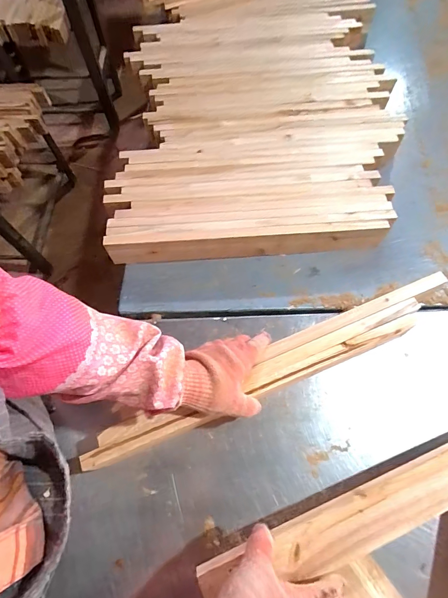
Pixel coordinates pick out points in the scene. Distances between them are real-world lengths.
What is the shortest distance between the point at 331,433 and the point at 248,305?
0.776 feet

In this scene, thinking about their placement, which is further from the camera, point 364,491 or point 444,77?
point 444,77

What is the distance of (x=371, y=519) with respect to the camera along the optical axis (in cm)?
39.9

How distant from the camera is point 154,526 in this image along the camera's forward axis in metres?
0.454

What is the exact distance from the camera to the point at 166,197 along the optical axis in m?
0.626

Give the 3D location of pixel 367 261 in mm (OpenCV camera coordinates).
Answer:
(258, -68, 615)

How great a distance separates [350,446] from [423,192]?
517 millimetres

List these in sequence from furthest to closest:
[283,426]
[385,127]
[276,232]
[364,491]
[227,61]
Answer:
[227,61] → [385,127] → [276,232] → [283,426] → [364,491]

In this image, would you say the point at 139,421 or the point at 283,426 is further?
the point at 283,426

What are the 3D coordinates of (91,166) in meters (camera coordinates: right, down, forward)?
(-0.676, -0.674, 1.743)

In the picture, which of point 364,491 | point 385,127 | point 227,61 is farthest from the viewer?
point 227,61

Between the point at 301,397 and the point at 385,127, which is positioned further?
the point at 385,127

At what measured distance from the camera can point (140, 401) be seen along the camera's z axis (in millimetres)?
383

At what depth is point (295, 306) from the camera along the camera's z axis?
0.588 meters

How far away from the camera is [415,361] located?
20.96 inches

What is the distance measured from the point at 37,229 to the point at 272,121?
4.553 feet

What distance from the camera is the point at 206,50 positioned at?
0.833 m

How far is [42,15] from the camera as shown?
140.4cm

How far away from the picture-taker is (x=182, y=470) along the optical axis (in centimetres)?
48.0

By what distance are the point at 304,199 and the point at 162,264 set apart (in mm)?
284

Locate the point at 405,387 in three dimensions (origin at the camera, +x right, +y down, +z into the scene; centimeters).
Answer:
(27.6, 13.4, 52.0)

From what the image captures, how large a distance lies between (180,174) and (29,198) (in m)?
1.375

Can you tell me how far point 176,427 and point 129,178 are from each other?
45.7 cm
